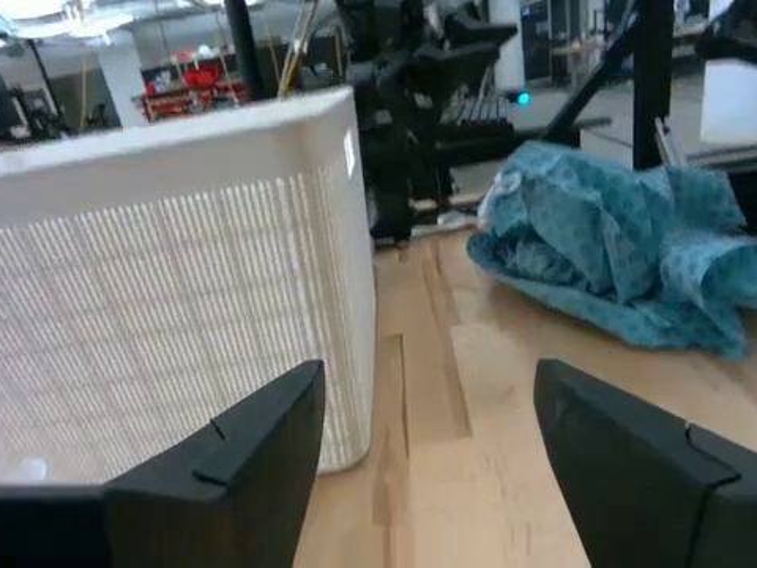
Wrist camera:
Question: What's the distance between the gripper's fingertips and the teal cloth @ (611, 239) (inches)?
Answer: 14 inches

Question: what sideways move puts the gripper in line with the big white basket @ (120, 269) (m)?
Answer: left by 0.15 metres

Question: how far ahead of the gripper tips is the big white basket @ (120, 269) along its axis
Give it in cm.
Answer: 15 centimetres

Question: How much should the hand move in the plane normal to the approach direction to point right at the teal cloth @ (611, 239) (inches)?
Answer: right by 7 inches, down by 2 inches

